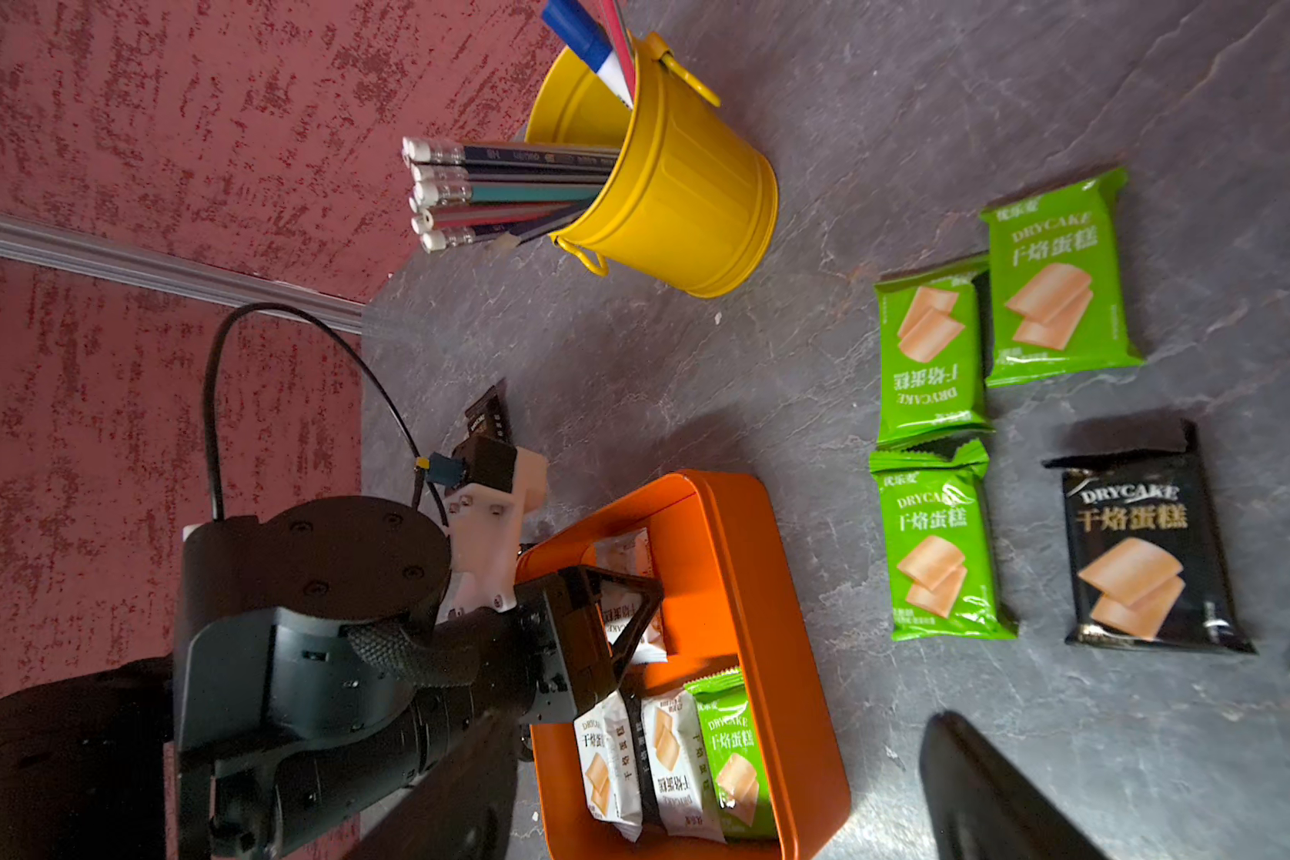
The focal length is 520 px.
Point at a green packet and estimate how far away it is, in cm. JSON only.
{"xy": [1053, 242], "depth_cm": 20.9}
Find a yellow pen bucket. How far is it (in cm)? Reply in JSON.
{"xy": [683, 213], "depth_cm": 26.8}
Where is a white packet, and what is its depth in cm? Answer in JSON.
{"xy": [673, 726], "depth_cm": 30.9}
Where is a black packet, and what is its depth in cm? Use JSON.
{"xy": [1134, 492], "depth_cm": 18.5}
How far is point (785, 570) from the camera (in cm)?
29.0
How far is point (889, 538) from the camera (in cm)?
24.4
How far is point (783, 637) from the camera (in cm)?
26.6
